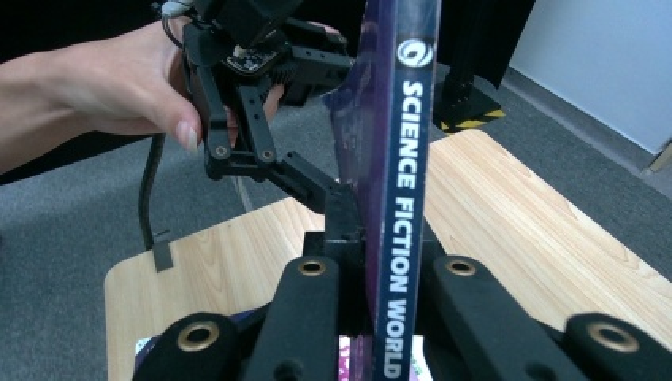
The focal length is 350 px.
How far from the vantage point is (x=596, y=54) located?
1301 mm

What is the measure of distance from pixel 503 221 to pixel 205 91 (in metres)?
0.415

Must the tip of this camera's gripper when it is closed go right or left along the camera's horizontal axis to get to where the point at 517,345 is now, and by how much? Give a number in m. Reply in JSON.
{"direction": "right", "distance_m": 0.018}

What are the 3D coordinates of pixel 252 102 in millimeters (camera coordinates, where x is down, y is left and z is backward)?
(-48, 45, -187)

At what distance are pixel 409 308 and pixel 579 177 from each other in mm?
1529

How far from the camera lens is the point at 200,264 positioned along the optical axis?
43.2 centimetres

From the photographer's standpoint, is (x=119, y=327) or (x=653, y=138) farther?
(x=653, y=138)

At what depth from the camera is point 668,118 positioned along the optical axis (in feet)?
3.890

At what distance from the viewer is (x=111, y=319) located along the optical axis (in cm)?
38.9

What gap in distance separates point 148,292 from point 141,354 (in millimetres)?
87

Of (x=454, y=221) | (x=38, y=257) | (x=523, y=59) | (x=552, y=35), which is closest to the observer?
(x=454, y=221)

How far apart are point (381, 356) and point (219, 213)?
127.4 cm

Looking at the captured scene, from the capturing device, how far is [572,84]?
56.15 inches

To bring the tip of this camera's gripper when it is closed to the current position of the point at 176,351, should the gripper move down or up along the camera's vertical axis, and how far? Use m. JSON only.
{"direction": "down", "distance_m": 0.018}

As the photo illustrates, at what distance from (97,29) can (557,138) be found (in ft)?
5.586

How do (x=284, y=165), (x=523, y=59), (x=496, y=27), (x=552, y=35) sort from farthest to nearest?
(x=523, y=59)
(x=552, y=35)
(x=496, y=27)
(x=284, y=165)

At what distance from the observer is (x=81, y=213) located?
1288mm

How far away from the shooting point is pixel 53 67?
0.216m

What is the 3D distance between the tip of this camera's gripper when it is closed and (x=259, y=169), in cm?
8.0

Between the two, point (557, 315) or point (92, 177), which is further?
point (92, 177)

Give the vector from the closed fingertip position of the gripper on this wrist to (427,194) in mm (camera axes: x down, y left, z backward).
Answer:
(0, -123, -380)

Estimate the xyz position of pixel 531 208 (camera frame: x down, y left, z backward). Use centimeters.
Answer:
(2.6, -26.9, -46.9)

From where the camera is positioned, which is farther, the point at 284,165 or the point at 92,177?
the point at 92,177

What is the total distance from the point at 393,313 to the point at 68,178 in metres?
1.749

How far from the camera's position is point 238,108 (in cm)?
19.0

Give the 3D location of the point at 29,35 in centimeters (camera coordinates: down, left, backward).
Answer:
(-41.9, 83.1, -93.2)

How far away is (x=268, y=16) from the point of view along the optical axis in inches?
6.50
